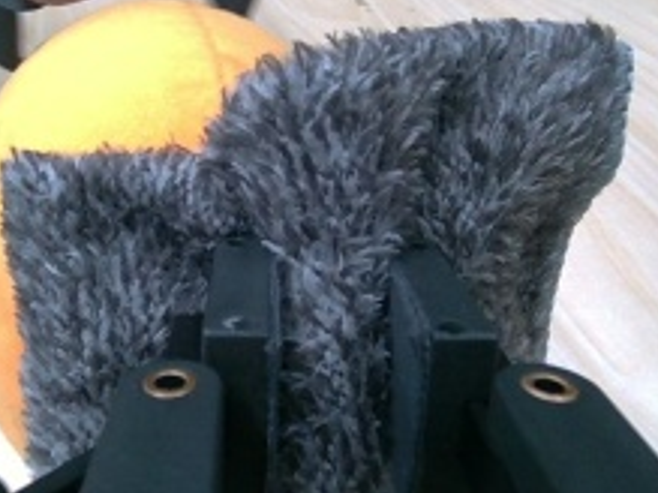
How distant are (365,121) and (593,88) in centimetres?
3.5

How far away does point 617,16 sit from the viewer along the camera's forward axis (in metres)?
0.378

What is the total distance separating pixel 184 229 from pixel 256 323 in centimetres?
2.1

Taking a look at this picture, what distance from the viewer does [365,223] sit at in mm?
87

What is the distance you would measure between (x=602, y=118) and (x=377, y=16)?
1.007 ft

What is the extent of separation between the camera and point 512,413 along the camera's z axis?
2.69 inches

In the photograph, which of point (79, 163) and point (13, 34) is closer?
point (79, 163)

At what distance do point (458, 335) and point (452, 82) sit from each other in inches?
1.39

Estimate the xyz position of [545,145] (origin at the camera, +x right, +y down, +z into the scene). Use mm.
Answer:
(30, -14, 95)

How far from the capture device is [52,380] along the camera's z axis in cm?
8.8

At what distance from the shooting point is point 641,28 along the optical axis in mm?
369

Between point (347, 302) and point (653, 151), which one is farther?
point (653, 151)

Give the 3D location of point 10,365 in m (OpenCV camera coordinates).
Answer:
(-0.058, 0.022, 0.114)

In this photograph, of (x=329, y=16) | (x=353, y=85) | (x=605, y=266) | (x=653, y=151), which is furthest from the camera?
(x=329, y=16)

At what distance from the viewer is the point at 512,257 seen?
102 millimetres

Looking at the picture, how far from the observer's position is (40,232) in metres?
0.083

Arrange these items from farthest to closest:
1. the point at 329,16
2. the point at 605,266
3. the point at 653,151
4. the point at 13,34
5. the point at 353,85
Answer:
the point at 329,16 > the point at 653,151 > the point at 605,266 > the point at 13,34 > the point at 353,85

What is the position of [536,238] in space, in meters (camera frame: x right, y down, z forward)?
(0.032, -0.001, 0.105)

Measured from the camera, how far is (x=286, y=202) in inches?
3.36

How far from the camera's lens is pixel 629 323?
23.3cm

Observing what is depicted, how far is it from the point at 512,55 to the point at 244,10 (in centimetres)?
11.8

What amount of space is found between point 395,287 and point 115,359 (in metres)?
0.039

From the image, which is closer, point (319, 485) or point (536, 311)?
point (319, 485)
